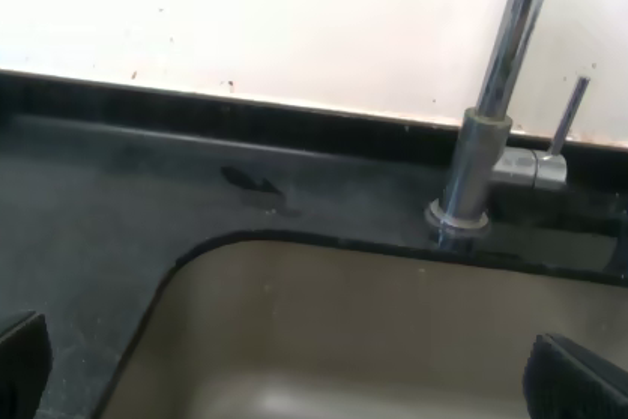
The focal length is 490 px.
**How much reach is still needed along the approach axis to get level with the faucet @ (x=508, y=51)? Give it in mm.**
279

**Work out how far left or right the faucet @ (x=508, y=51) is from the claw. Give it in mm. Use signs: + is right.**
+150

